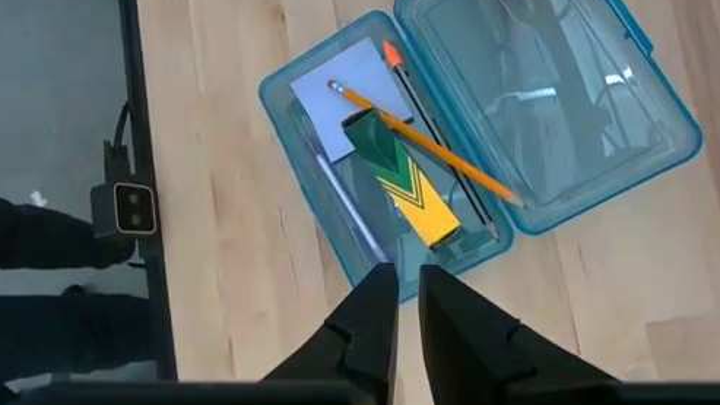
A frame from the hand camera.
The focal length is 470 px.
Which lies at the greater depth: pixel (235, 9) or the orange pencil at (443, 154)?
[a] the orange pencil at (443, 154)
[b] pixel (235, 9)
[b] pixel (235, 9)
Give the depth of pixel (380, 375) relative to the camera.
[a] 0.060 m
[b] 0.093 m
[a] 0.060 m
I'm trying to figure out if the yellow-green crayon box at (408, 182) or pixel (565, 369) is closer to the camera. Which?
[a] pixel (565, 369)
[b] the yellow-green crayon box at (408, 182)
[a] pixel (565, 369)
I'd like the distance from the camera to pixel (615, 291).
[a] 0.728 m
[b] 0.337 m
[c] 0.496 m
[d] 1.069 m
[b] 0.337 m
